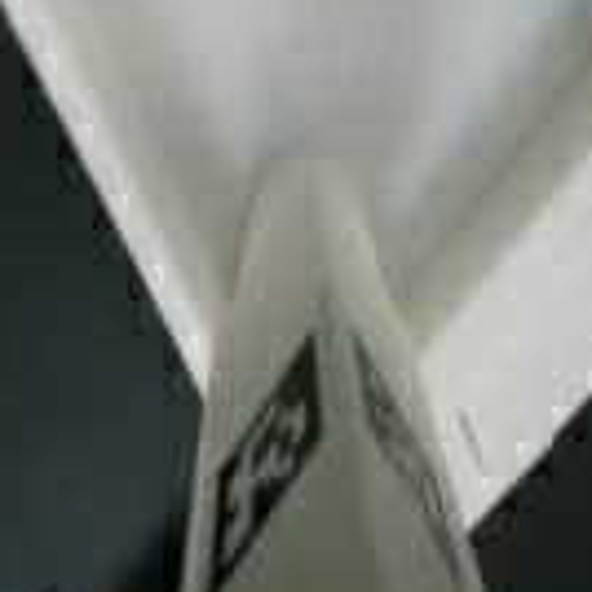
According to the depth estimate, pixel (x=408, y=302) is 17.7 cm from the camera.
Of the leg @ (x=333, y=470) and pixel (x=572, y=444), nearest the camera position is the leg @ (x=333, y=470).
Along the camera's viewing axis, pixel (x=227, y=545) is 9.6 cm out.
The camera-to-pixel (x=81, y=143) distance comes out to 15.1 cm.
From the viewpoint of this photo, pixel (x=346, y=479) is 8.0 cm away.
